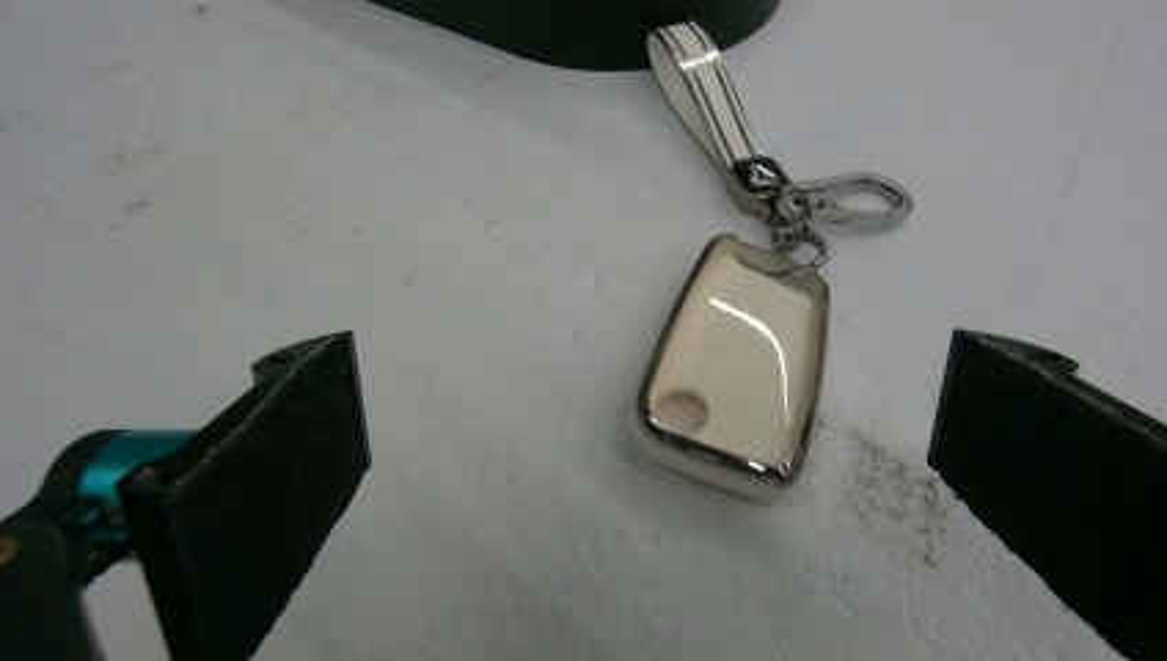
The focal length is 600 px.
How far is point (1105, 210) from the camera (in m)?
0.184
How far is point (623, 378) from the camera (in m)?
0.157
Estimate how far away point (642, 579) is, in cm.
12.8
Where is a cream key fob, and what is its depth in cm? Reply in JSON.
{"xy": [727, 397], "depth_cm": 14.3}
